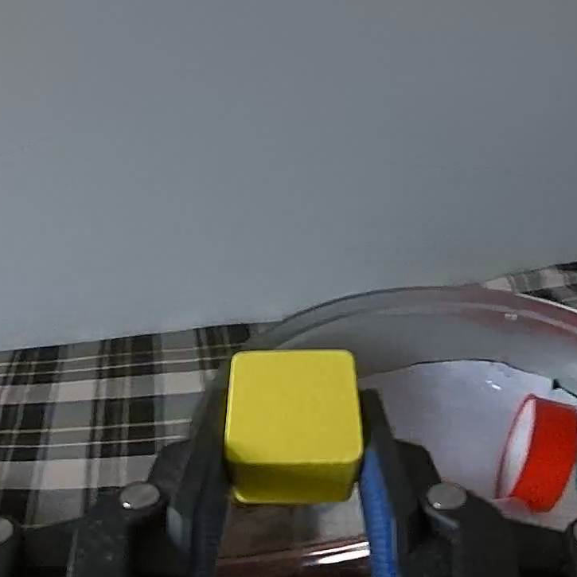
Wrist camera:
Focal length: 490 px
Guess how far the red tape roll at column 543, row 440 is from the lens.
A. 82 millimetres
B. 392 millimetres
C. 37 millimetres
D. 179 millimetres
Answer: D
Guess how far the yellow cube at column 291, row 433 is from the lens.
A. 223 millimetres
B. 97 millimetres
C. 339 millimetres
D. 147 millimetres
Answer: B
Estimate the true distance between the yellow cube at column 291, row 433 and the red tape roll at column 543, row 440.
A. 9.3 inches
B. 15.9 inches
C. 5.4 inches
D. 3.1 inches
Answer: C
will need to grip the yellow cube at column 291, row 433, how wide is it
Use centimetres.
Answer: 2.8 centimetres
